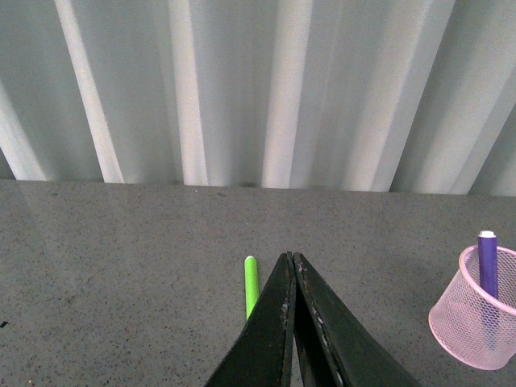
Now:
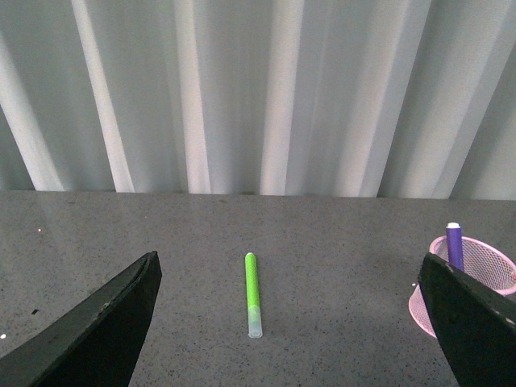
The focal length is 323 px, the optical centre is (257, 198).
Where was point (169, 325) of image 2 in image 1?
[157, 342]
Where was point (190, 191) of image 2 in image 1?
[185, 182]
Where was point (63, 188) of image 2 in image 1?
[45, 177]
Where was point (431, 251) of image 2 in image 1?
[462, 263]
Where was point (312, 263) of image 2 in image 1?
[319, 268]
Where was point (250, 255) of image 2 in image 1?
[250, 258]
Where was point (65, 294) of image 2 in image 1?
[40, 303]
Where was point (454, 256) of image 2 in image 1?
[487, 270]
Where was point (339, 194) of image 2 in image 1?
[348, 188]
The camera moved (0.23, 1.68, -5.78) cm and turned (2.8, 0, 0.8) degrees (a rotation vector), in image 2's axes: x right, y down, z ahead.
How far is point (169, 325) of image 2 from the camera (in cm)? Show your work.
In image 1: (157, 342)
Lens distortion: small
With the camera's turn undone = (157, 342) rotated by (-2.8, 0, -0.8) degrees = (157, 363)
Parallax in y = 363 - 325 = 38 px
Pixels from centre = 363 - 198 = 165 px
Depth = (focal length * move down - pixels from centre * move ahead) / parallax = (323 * 1.68 - 165 * (-5.78)) / 38 = (542.64 - (-953.7)) / 38 = 1496.34 / 38 = 39.4 cm
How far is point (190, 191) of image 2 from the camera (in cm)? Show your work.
In image 1: (185, 182)
Lens distortion: small
With the camera's turn undone = (185, 182) rotated by (-2.8, 0, -0.8) degrees = (185, 199)
Parallax in y = 199 - 191 = 8 px, too small to triangulate
Depth: about 67.6 cm
